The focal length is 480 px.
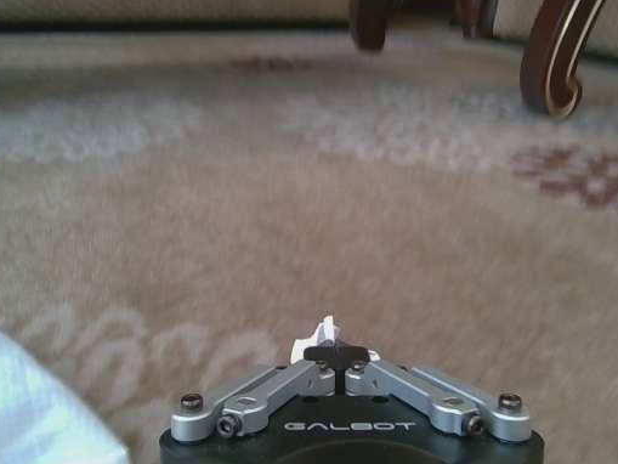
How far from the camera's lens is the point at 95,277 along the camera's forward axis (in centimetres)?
34.2

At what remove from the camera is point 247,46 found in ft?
4.537

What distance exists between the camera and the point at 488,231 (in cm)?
42.1

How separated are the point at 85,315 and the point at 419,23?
7.184ft

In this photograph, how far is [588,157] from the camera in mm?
608

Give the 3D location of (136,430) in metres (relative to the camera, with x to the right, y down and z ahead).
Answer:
(-0.084, 0.097, 0.229)

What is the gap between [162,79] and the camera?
3.083 ft

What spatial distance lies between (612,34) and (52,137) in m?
1.266

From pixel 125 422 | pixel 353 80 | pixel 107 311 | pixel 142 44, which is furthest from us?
pixel 142 44

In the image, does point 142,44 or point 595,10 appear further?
point 142,44

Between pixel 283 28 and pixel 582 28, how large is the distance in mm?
1202

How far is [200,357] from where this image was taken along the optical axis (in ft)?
0.896

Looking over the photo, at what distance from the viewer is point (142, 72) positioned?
39.74 inches

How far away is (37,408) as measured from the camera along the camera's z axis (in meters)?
0.216

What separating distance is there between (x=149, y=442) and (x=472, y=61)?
4.229 ft

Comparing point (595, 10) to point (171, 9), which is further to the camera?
point (171, 9)

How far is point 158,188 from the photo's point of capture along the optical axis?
48.1cm

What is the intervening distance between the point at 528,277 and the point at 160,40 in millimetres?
1378

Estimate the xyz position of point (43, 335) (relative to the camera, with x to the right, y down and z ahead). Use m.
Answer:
(-0.161, 0.063, 0.285)

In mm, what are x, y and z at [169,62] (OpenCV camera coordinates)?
(-327, -397, 1123)

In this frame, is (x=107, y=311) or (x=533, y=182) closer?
(x=107, y=311)

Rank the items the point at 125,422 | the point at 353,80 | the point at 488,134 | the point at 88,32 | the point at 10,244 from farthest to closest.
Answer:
1. the point at 88,32
2. the point at 353,80
3. the point at 488,134
4. the point at 10,244
5. the point at 125,422

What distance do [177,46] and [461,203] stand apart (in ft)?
3.709
